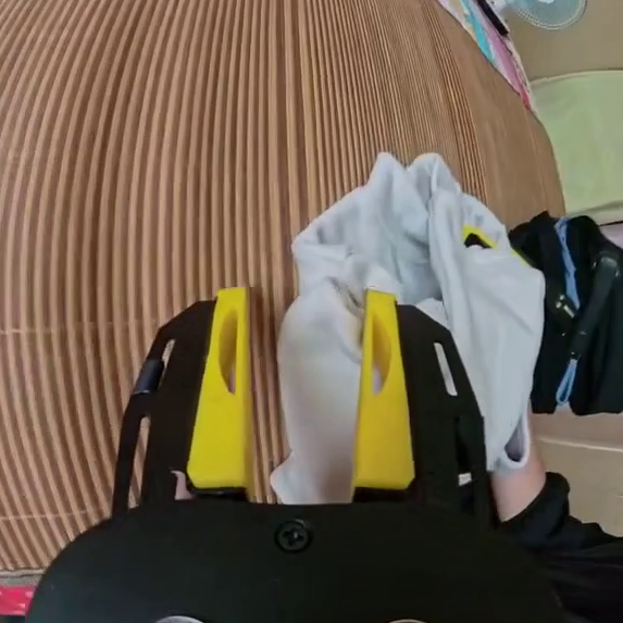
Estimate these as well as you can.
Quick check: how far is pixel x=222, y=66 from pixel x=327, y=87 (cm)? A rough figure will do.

Approx. 14 centimetres.

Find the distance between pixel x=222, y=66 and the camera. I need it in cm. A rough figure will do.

Approx. 23 centimetres.

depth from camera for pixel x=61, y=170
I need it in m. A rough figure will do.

Approx. 0.16 metres.

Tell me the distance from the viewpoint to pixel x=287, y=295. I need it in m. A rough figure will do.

Approx. 0.27 metres.

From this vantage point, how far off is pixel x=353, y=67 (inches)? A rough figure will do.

Approx. 13 inches.

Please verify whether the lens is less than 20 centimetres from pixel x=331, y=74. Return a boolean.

False

